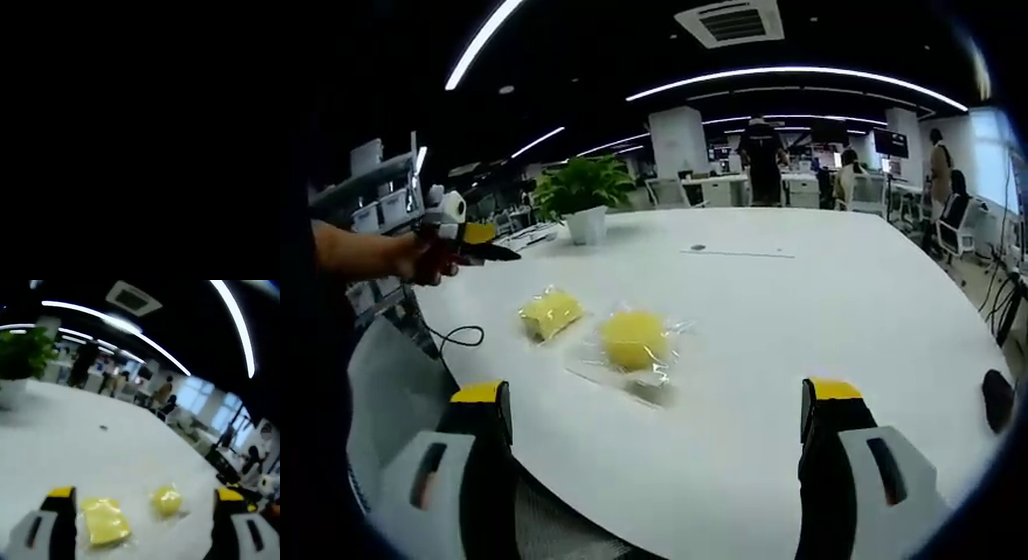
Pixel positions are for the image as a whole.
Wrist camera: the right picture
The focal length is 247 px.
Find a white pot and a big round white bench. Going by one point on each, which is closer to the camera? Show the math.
White pot: at (587, 227), depth ≈ 83.8 cm
Big round white bench: at (841, 303), depth ≈ 31.0 cm
Depths: 31.0 < 83.8
Answer: big round white bench
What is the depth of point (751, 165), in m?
2.384
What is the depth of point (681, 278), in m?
0.496
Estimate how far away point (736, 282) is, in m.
0.439
